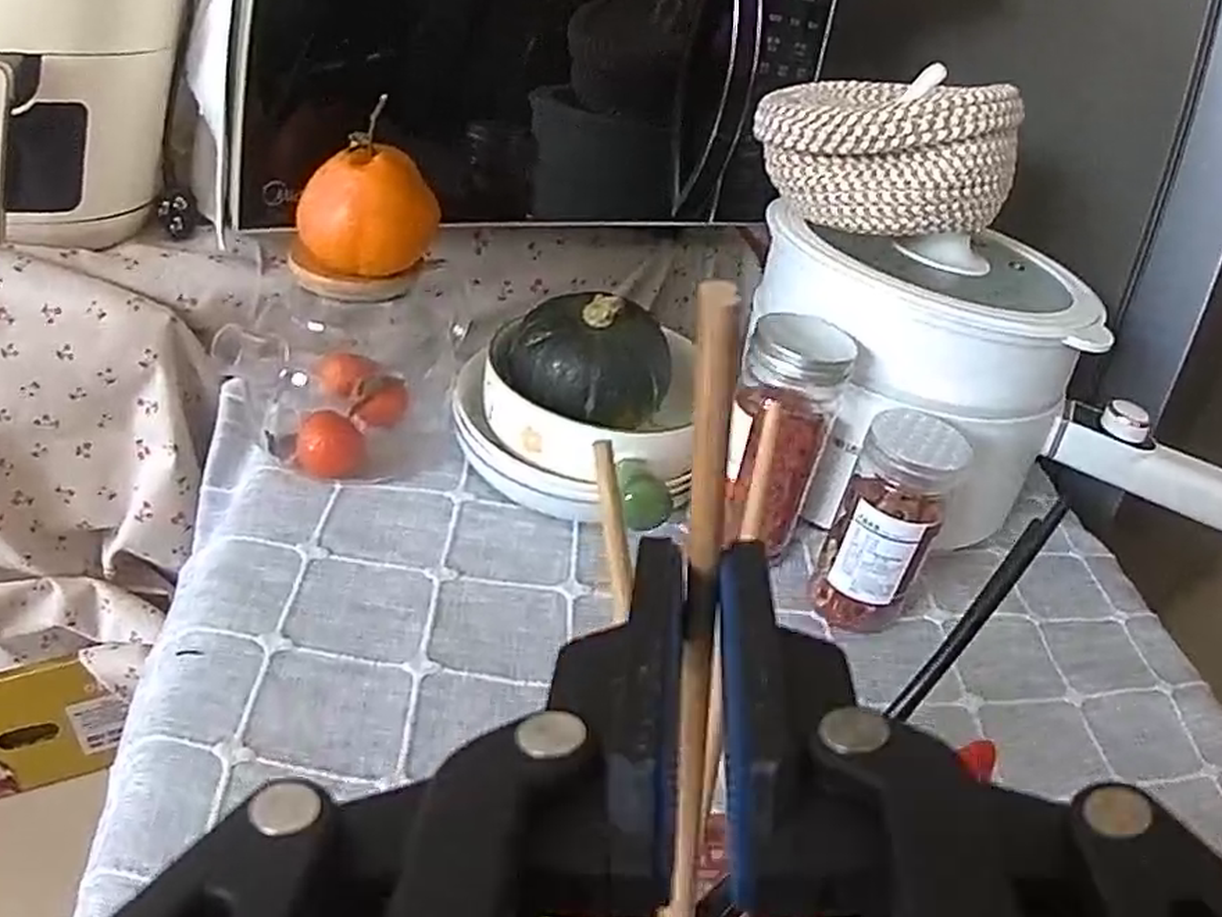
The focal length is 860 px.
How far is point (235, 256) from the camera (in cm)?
51.9
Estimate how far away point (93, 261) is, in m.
0.458
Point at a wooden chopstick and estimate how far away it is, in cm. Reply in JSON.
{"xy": [717, 302], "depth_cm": 13.6}
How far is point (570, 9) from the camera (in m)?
0.537
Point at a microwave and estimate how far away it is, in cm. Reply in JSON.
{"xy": [570, 38], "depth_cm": 54.9}
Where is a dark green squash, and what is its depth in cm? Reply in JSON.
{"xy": [585, 359], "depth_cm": 48.6}
